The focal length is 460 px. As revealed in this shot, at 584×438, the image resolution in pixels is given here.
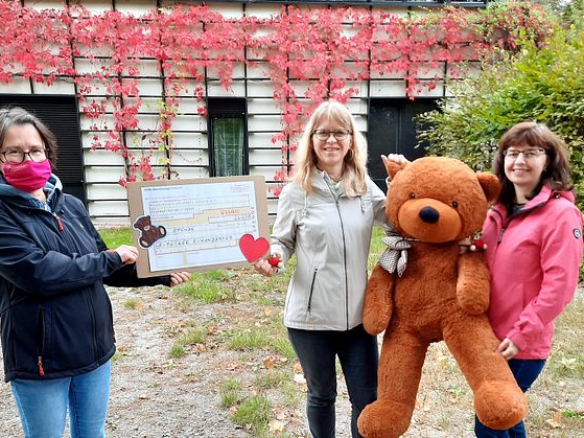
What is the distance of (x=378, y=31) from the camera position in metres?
8.79

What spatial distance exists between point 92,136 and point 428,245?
7907 mm

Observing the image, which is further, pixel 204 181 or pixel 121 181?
pixel 121 181

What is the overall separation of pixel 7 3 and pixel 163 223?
8.13 m

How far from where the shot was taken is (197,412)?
3.14 metres

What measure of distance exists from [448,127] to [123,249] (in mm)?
6616

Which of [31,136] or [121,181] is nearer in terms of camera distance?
[31,136]

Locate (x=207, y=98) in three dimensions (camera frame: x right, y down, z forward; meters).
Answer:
(-1.61, -2.28, 8.66)

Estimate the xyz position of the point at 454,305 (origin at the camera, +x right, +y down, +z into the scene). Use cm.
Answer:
(71, 38, 203)

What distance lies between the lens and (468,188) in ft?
6.60

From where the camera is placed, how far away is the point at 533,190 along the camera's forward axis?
2015 millimetres

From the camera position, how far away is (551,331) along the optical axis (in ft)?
6.61

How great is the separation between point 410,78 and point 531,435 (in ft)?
23.8

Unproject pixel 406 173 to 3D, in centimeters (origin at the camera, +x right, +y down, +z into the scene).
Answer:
(52, -21, 212)

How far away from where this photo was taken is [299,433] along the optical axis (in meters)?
2.89

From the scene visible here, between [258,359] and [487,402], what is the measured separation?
2321 mm

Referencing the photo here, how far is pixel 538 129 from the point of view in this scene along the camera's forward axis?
77.9 inches

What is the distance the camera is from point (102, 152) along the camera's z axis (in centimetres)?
857

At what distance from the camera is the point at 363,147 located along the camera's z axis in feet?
7.45

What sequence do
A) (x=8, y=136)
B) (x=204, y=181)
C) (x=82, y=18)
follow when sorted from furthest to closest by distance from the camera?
(x=82, y=18) > (x=204, y=181) > (x=8, y=136)

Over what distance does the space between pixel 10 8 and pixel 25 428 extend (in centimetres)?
843

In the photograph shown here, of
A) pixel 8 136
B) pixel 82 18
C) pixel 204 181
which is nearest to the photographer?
pixel 8 136

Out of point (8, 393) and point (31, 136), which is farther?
point (8, 393)
